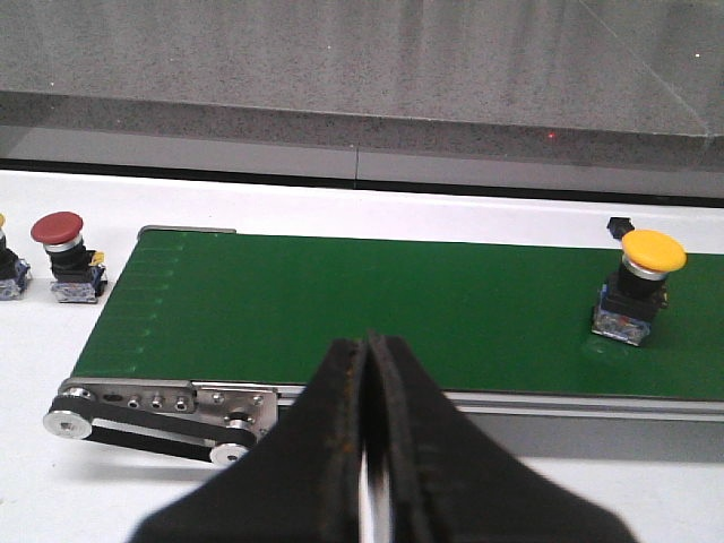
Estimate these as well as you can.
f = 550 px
[request] Looking at this photo, what's the depth of the spot at [317, 66]?
[reply] 67.7 cm
[request] Is it the case that the spot at [479, 217] lies farther from the camera than the spot at [398, 266]?
[reply] yes
[request] the spot at [339, 184] or the spot at [603, 307] nearer to camera
[reply] the spot at [603, 307]
[request] Estimate how far from the lens the spot at [242, 71] is.
[reply] 65.0 cm
